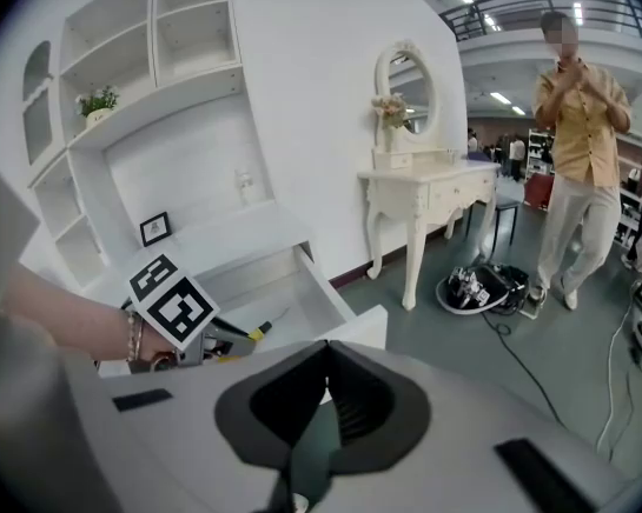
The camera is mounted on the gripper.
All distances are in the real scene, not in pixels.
distance from the spot at pixel (338, 277) to the spot at pixel (456, 258)? Answer in a sentence.
That's roughly 107.4 centimeters.

Find the white dressing table. Give the pixel, then the depth in centimetres.
(429, 192), 67.5 centimeters

